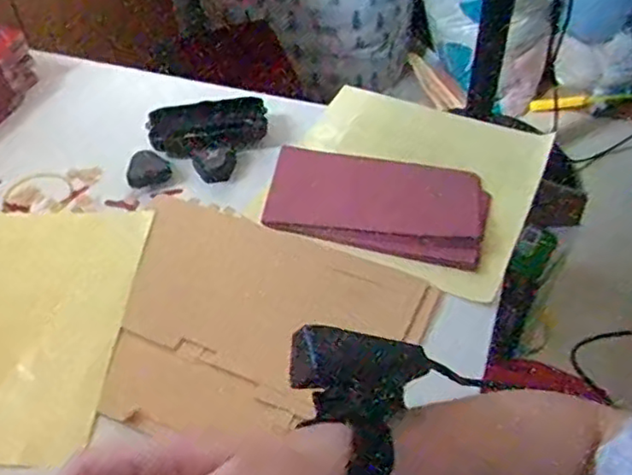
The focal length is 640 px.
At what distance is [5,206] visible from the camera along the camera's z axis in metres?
0.575

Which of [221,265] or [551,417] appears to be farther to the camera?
[221,265]

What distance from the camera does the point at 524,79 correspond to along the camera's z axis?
1448 millimetres

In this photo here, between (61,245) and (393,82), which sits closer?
(61,245)

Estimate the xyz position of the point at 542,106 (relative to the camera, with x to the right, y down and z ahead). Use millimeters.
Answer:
(530, -306, 1492)

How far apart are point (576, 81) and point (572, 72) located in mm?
24

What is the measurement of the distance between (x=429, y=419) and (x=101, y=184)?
1.184 ft

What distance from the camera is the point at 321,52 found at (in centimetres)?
151.5

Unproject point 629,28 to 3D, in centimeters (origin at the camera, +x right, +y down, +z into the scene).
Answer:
(65.6, -43.7, 133.6)

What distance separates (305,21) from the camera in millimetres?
1467

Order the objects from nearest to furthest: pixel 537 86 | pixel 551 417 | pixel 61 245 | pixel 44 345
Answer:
pixel 551 417
pixel 44 345
pixel 61 245
pixel 537 86

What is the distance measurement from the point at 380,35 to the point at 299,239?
41.79 inches

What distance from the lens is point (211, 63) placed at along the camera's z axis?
1.611 metres

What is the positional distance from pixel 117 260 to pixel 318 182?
0.604 feet

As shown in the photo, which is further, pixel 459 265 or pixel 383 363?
pixel 459 265

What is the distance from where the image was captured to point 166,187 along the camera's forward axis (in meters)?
0.581

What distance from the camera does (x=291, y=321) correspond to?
47.0cm

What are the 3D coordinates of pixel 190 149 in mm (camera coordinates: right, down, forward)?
(-118, -83, 603)

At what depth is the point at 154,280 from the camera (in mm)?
502

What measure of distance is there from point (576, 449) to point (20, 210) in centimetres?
48.6

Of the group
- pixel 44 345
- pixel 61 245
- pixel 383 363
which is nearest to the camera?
pixel 383 363

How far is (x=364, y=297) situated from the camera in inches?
19.21

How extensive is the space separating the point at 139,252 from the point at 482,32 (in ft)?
3.560
